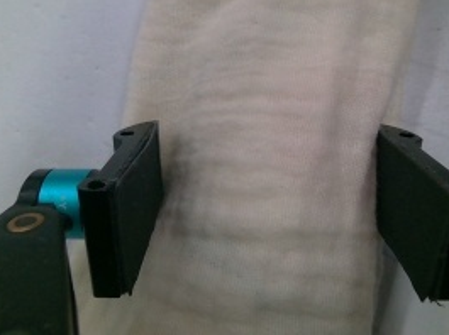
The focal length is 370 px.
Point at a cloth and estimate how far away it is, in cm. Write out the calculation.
Pixel: (275, 98)
Endpoints: (124, 115), (373, 149)
Size in pixels = √((373 - 124)² + (149 - 115)²) = 251 px
Real size ≈ 6.5 cm
Depth = focal length × real size / size in pixels = 370 × 6.5 / 251 = 9.6 cm
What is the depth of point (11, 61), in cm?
11.3
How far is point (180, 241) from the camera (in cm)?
8.5
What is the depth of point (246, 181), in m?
0.08
